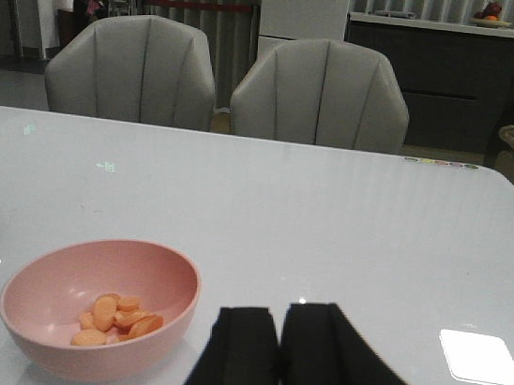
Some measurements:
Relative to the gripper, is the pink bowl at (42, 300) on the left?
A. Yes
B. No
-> A
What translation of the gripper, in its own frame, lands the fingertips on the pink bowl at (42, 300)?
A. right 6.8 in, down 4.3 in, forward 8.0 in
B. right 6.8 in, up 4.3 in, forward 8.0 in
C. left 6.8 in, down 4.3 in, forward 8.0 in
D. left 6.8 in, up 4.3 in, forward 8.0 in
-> C
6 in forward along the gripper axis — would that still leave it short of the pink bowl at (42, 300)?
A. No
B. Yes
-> B
